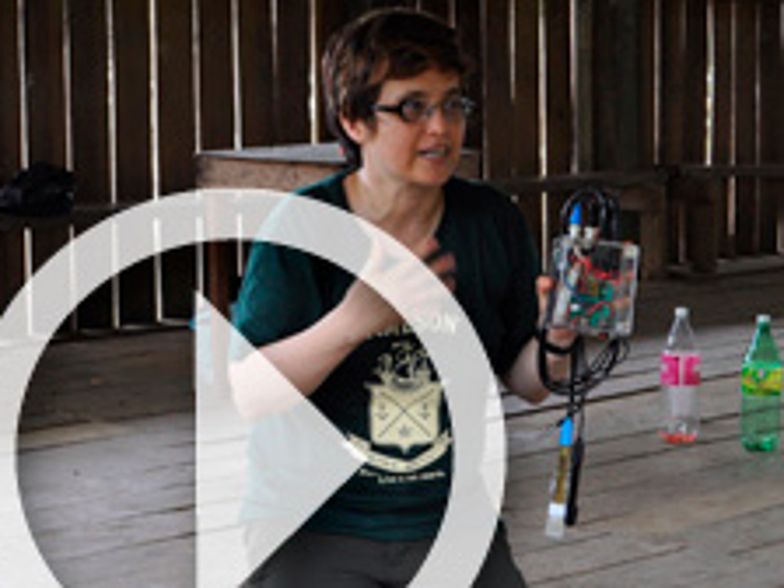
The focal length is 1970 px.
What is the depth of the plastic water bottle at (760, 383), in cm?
514.8
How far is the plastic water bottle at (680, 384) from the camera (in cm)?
523.8
